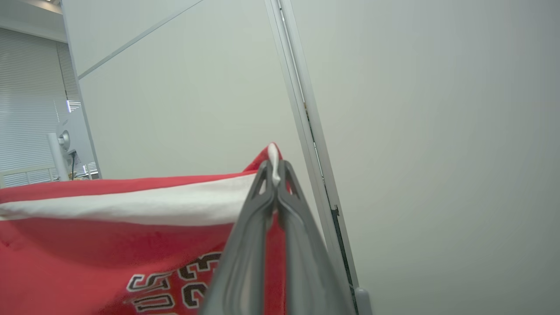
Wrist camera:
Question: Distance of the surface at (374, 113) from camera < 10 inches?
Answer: nope

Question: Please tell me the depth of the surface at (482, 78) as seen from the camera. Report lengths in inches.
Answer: 19.5

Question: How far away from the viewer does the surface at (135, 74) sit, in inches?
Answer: 33.6

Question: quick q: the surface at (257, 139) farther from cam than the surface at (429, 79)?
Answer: yep

